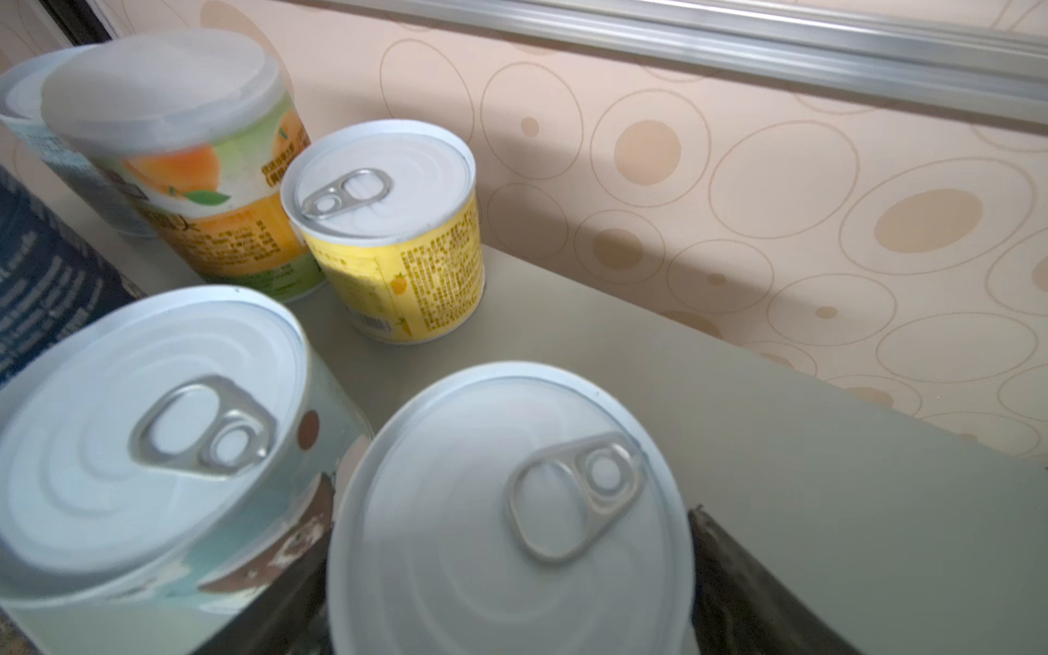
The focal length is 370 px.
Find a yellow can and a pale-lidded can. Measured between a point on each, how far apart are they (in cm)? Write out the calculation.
Yellow can: at (380, 187), depth ≈ 14.4 cm
Pale-lidded can: at (172, 105), depth ≈ 12.2 cm
Difference across the image ≈ 6.3 cm
Depth difference = 14.4 − 12.2 = 2.2 cm
Distance = √(difference across the image² + depth difference²) = √(6.3² + 2.2²) = 6.7 cm
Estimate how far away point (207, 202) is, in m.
0.14
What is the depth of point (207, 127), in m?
0.13
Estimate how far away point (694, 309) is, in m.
0.44
